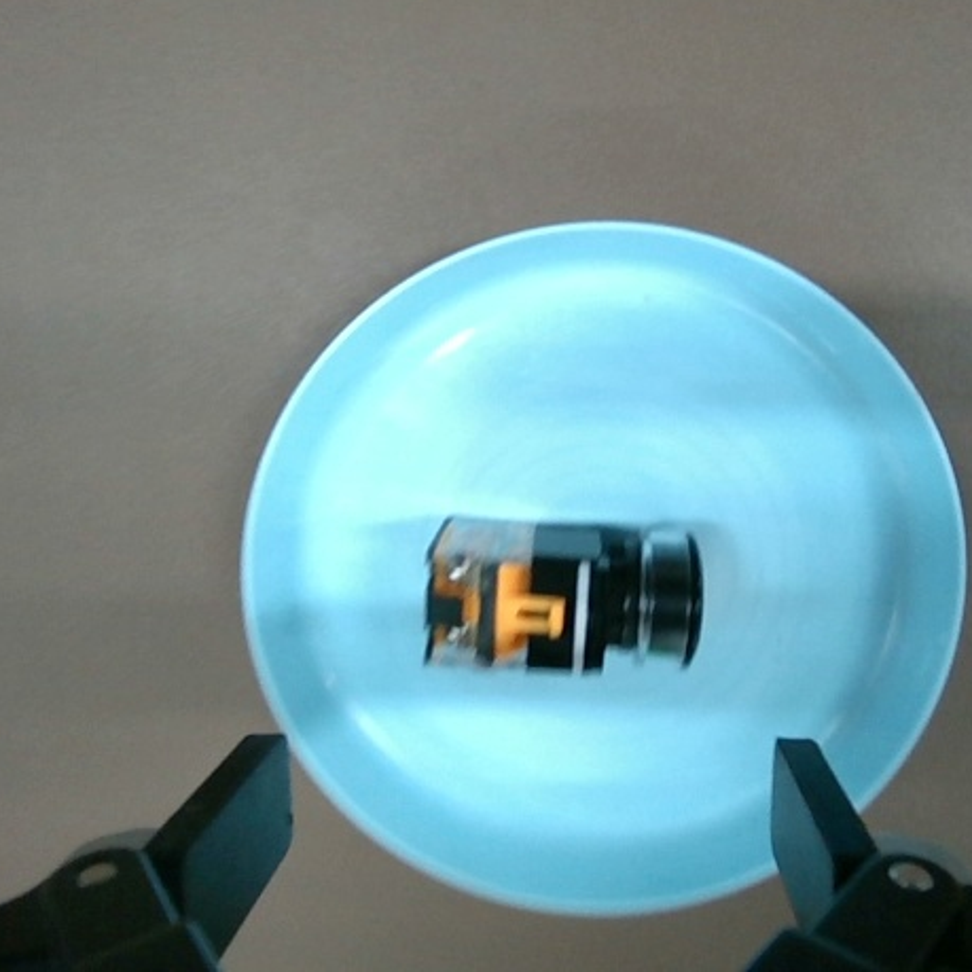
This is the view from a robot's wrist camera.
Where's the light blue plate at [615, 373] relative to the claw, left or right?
right
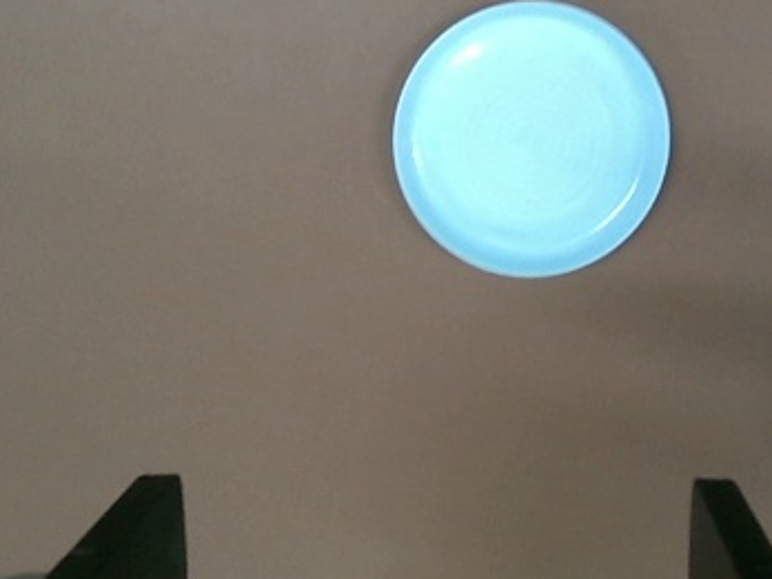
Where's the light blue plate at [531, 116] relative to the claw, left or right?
right
